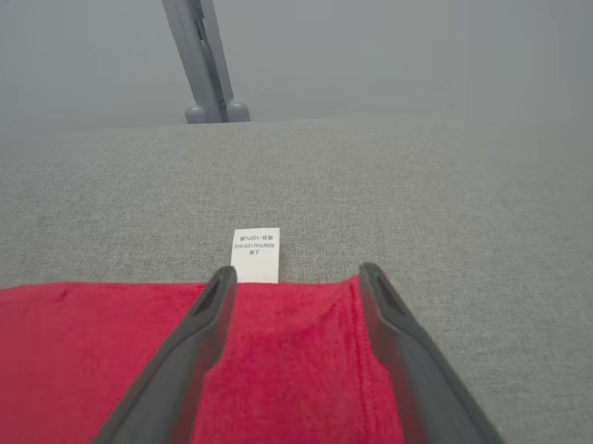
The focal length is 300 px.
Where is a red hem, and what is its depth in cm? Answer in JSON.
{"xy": [294, 345], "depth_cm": 14.0}
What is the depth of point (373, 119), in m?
0.273
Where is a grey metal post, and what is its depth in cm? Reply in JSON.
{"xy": [202, 62], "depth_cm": 48.8}
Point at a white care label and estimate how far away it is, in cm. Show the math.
Position in the image: (256, 254)
Endpoints: (255, 228), (255, 282)
Apparent span = 282 - 228 = 54 px
True span: about 2.9 cm
Depth = focal length * true span / apparent span = 300 * 2.9 / 54 = 16.1 cm
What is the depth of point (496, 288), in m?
0.161
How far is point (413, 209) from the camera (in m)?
0.197
